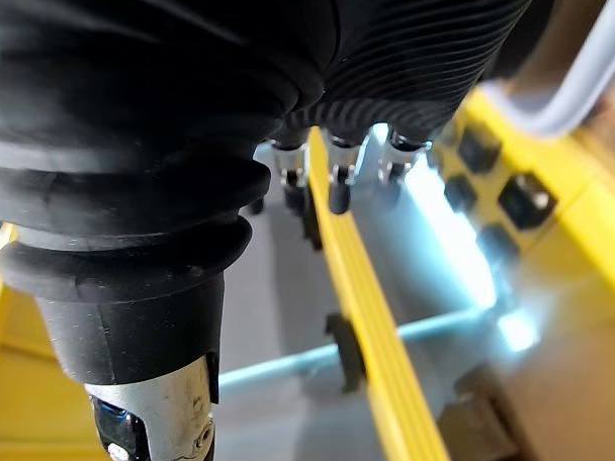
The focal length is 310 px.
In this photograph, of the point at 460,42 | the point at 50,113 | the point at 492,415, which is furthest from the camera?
the point at 492,415

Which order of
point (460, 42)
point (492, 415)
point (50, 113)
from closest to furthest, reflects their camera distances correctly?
point (50, 113) → point (460, 42) → point (492, 415)

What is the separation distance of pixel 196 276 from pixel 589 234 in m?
0.738

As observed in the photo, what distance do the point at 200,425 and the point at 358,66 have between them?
11.2 centimetres

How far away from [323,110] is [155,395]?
0.306 feet

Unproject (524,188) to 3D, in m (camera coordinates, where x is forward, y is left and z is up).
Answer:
(0.694, -0.476, 0.091)

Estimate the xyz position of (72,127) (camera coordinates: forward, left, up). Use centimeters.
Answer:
(4.5, 3.5, 1.5)

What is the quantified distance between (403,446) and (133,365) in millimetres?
492

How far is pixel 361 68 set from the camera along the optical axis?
0.245 ft

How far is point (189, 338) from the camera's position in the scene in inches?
3.04

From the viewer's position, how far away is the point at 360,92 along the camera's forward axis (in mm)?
84

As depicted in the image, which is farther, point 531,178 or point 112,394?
point 531,178

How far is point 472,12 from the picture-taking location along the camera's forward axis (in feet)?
0.214

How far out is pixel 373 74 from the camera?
77mm

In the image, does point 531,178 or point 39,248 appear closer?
point 39,248

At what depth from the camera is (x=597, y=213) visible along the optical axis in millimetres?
546

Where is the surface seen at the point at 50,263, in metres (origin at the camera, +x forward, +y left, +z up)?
(0.057, 0.050, -0.006)

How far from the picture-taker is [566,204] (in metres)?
0.601

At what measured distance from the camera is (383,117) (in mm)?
96

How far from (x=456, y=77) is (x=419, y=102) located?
0.010 m

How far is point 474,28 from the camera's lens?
0.222ft

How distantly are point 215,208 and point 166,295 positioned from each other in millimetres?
22
